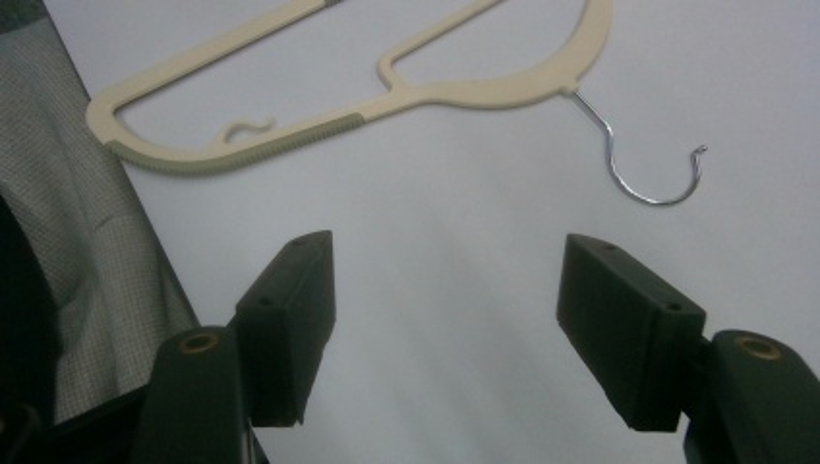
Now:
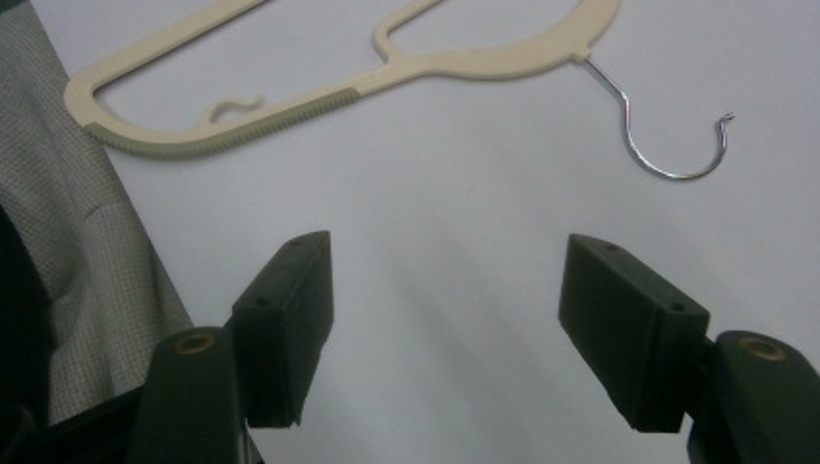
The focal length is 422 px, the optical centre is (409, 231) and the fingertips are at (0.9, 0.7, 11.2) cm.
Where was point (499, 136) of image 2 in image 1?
[493, 161]
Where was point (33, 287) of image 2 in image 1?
[40, 294]
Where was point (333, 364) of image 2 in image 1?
[335, 366]
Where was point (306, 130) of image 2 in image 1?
[314, 151]
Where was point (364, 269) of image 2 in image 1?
[364, 278]
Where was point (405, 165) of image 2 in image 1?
[405, 186]
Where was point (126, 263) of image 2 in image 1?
[136, 273]
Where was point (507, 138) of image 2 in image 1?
[501, 163]
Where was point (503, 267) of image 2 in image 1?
[497, 278]
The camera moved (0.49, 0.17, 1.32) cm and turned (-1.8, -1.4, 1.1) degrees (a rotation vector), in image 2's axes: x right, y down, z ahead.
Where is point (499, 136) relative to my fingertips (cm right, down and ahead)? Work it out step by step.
Same point in image 1: (493, 161)
Lens distortion: small
Corrected for the turn = (493, 161) rotated by (1.8, 1.4, -1.1) degrees = (503, 145)
Disparity in y = 145 - 136 = 9 px, too small to triangulate
Depth by eye ≈ 19.3 cm
Right of the camera = (x - centre x) * depth / focal length = (499 - 409) * 19.3 / 422 = 4.1 cm
Down from the camera = (y - centre y) * depth / focal length = (136 - 231) * 19.3 / 422 = -4.3 cm
From the fingertips = (right, down, depth) - fingertips = (4.1, -4.3, 19.3) - (0.9, 0.7, 11.2) = (3.2, -5.0, 8.1) cm
Between the fingers? no
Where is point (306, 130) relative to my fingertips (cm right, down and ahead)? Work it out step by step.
Same point in image 1: (314, 151)
Lens distortion: small
Corrected for the turn = (314, 151) rotated by (1.8, 1.4, -1.1) degrees = (323, 139)
Disparity in x = 323 - 306 = 17 px
Pixels from centre = 323 - 409 = -86 px
Depth = (focal length * move right - pixels from centre * move ahead) / disparity = (422 * 0.49 - (-86) * 1.32) / 17 = (206.78 - (-113.52)) / 17 = 320.3 / 17 = 18.8 cm
Right of the camera = (x - centre x) * depth / focal length = (306 - 409) * 18.8 / 422 = -4.6 cm
Down from the camera = (y - centre y) * depth / focal length = (130 - 231) * 18.8 / 422 = -4.5 cm
From the fingertips = (right, down, depth) - fingertips = (-4.6, -4.5, 18.8) - (0.9, 0.7, 11.2) = (-5.5, -5.2, 7.6) cm
Between the fingers? no
